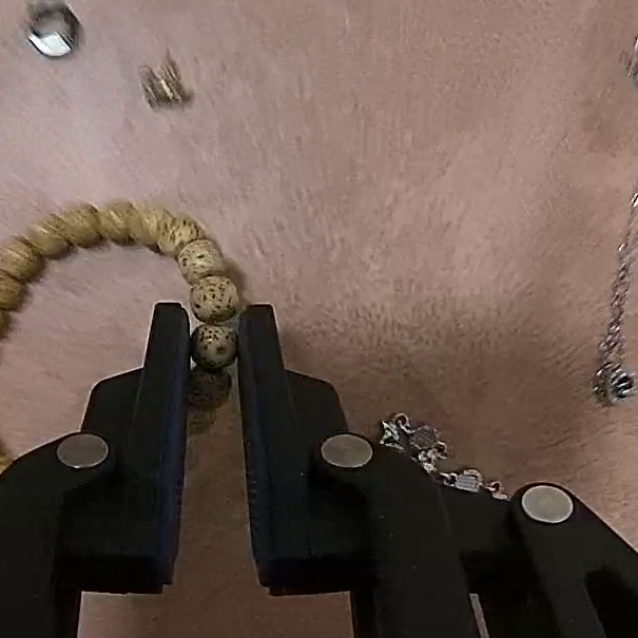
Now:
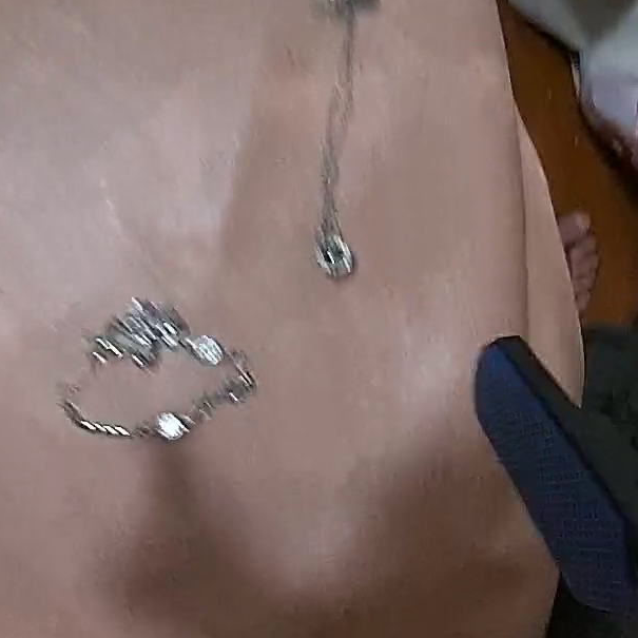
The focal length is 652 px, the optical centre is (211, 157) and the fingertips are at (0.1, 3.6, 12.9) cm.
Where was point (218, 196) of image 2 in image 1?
[502, 285]
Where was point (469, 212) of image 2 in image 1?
out of view
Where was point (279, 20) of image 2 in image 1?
[588, 68]
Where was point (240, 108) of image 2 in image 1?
[536, 172]
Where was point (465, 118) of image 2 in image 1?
out of view
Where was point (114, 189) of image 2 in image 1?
[370, 252]
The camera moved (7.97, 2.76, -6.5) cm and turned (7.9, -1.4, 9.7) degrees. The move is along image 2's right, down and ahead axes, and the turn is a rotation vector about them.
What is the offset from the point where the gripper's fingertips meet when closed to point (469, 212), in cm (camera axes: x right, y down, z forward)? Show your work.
Match in image 1: out of view, so can't triangulate
Depth ≈ 19.4 cm
Right of the camera ≈ 8.2 cm
Down from the camera ≈ 1.7 cm
From the fingertips = (right, down, depth) − fingertips = (8.2, 1.7, 19.4) − (0.1, 3.6, 12.9) = (8.1, -1.9, 6.5) cm
Between the fingers? no
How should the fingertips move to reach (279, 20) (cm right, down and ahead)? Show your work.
Match in image 1: (588, 68)
Lens distortion: too large to triangulate
Depth ≈ 22.2 cm
Right of the camera = (x − centre x) × depth / focal length = (279 − 211) × 22.2 / 652 = 2.3 cm
Down from the camera = (y − centre y) × depth / focal length = (20 − 157) × 22.2 / 652 = -4.7 cm
From the fingertips = (right, down, depth) − fingertips = (2.3, -4.7, 22.2) − (0.1, 3.6, 12.9) = (2.2, -8.3, 9.3) cm
Between the fingers? no
